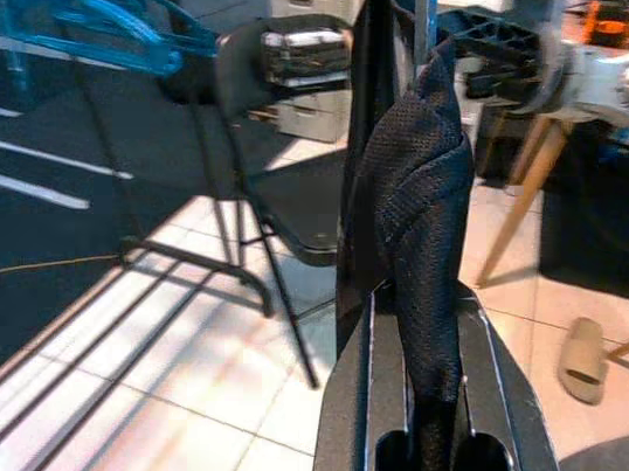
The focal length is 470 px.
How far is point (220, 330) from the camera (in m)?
1.131
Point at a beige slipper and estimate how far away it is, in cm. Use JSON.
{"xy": [582, 367], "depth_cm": 112.1}
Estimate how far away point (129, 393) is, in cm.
100.3
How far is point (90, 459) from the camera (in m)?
0.900
